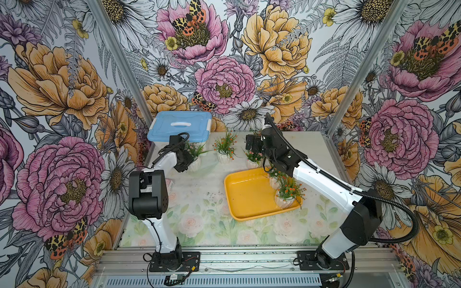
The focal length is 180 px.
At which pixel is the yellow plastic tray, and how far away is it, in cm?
(250, 195), 94.7 cm
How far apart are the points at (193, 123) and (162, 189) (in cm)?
58.3
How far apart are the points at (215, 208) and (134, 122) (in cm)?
66.0
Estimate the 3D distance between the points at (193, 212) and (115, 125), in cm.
55.6
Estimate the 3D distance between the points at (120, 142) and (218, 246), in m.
0.684
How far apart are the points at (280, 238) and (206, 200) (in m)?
0.391
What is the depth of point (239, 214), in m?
0.873
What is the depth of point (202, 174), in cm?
103.3
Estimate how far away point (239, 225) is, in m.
0.853
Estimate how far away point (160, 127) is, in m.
1.024
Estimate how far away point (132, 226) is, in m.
0.853
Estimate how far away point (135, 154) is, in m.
1.043
